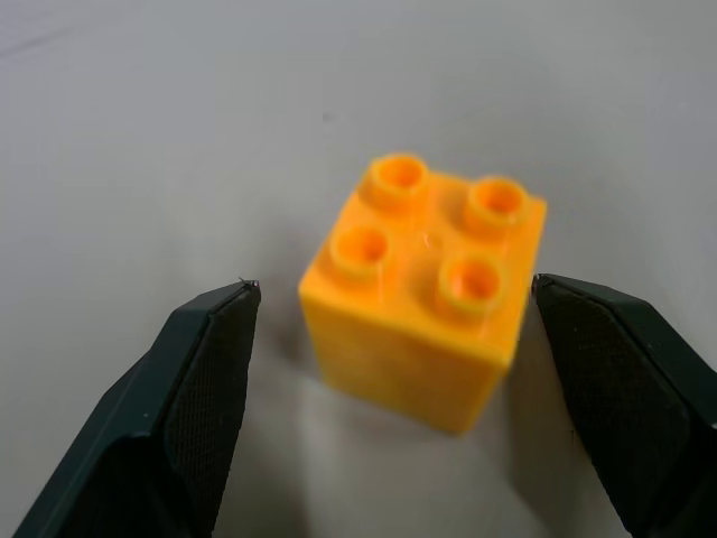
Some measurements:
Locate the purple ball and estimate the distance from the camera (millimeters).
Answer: not in view
